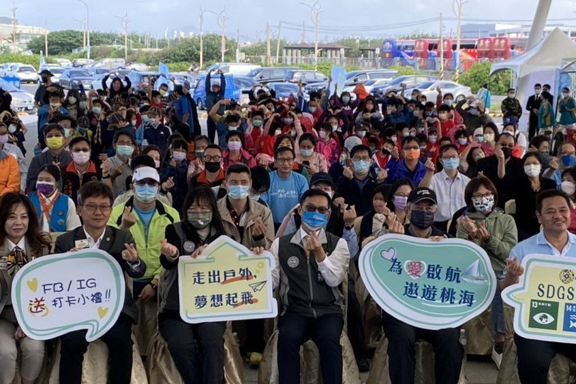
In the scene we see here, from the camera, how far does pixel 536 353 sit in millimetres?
4918

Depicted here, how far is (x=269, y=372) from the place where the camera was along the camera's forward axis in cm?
531

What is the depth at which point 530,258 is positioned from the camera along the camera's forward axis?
16.1 feet

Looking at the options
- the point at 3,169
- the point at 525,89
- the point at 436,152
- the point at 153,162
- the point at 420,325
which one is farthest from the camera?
the point at 525,89

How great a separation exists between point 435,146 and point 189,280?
269 inches

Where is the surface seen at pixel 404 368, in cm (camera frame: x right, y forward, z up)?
(71, 496, -108)

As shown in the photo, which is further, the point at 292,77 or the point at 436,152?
the point at 292,77

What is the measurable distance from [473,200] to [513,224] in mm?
355

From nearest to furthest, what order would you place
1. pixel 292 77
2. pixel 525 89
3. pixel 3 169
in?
pixel 3 169
pixel 525 89
pixel 292 77

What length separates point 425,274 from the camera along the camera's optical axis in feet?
17.0

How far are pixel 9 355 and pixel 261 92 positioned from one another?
12.6 metres

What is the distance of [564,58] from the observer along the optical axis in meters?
20.8

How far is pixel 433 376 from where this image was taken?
5.21 metres

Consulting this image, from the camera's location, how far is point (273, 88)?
33852mm

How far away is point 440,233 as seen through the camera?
6989mm

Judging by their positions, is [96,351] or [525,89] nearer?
[96,351]

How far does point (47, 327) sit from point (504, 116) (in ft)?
48.2

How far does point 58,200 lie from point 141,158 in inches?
29.2

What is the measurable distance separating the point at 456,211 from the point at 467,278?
2.93m

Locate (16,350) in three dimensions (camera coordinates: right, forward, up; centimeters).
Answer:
(-165, 505, -97)

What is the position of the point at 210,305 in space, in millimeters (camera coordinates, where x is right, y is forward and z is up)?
(-483, 5171, -713)

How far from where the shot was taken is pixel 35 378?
17.0ft

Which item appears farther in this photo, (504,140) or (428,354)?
(504,140)
